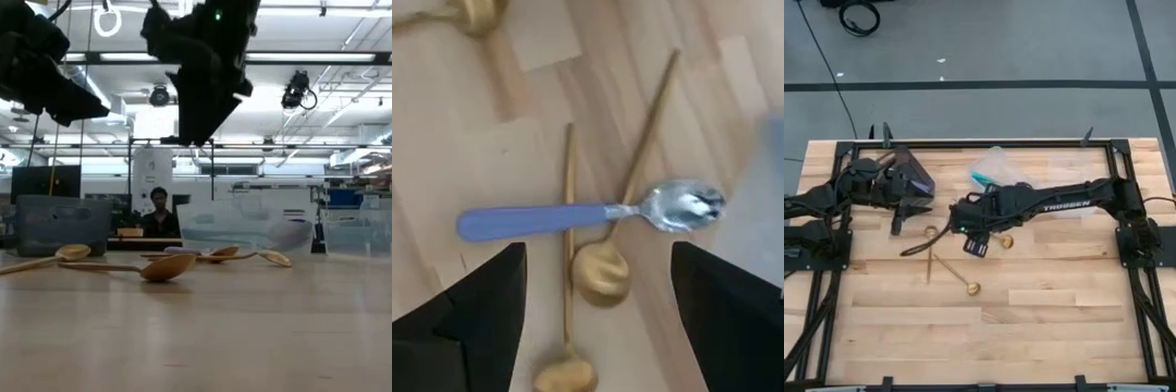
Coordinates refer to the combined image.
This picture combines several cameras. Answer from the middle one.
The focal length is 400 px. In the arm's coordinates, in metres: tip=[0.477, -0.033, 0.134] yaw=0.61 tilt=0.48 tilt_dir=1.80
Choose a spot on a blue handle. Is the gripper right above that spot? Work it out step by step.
Blue handle: pixel (583, 216)
Going straight down, the gripper lands at: (543, 235)
Offset right in the picture ≈ 0.022 m
Offset up in the picture ≈ 0.012 m
Picture right, in the arm's axes = (cos(yaw), sin(yaw)) = (cos(0.61), sin(0.61)) = (0.820, 0.573)
Picture up, in the arm's axes = (-sin(yaw), cos(yaw)) = (-0.573, 0.820)
Move = offset right × picture right + offset up × picture up = 0.022 × (0.820, 0.573) + 0.012 × (-0.573, 0.820) = (0.011, 0.022) m
Goal = tip + move = (0.477, -0.033) + (0.011, 0.022) = (0.488, -0.011) m
Length of the move = √(0.011² + 0.022²) = 0.025 m
Lined up (within 0.02 m)? 0.025 ≥ 0.02, so no
